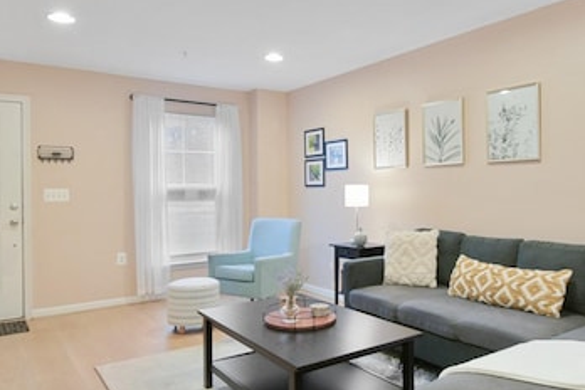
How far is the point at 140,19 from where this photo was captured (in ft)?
11.7

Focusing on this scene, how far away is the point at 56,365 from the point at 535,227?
3457 millimetres

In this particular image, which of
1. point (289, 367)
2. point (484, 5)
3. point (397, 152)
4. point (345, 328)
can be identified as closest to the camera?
point (289, 367)

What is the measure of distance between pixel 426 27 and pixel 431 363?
2427 millimetres

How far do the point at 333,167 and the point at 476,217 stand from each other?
6.30 feet

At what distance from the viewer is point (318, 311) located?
2.80 m

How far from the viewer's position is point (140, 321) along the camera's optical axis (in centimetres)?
462

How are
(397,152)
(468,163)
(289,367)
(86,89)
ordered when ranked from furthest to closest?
(86,89) > (397,152) > (468,163) > (289,367)

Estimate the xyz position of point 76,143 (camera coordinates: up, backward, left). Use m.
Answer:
(0.51, -5.09, 2.10)

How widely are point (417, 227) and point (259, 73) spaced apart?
7.57ft

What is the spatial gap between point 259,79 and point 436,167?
7.77 ft

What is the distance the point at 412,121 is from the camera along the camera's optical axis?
4203 millimetres

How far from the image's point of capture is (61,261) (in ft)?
16.4

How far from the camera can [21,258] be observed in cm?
482

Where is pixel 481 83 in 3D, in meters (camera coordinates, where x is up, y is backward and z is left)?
(0.86, -3.56, -1.45)

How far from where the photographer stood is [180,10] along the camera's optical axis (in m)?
3.38

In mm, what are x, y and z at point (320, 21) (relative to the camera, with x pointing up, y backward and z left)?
(1255, -3483, -213)

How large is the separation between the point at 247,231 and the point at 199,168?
95 cm

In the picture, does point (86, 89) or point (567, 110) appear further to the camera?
point (86, 89)

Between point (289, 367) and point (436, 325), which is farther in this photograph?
point (436, 325)

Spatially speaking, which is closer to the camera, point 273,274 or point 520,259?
point 520,259

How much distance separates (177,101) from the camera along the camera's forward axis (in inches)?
220

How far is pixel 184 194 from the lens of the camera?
568cm
